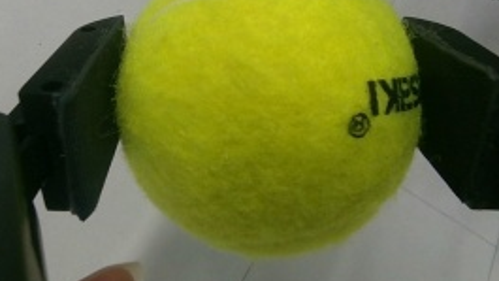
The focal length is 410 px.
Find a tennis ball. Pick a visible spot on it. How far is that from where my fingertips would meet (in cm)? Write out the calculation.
Where the fingertips would meet: pixel (253, 63), depth: about 10.8 cm
Tennis ball: pixel (270, 110), depth: about 7.5 cm
Ahead = object depth - fingertip depth = 7.5 - 10.8 = -3.3 cm
Right of the fingertips: about 0.2 cm
Down from the fingertips: about 1.0 cm
Distance = sqrt(ahead^2 + right^2 + down^2) = sqrt((-3.3)^2 + 0.2^2 + 1.0^2) = 3.5 cm
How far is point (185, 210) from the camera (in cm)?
8.4
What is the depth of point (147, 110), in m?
0.083
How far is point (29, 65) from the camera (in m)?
0.189
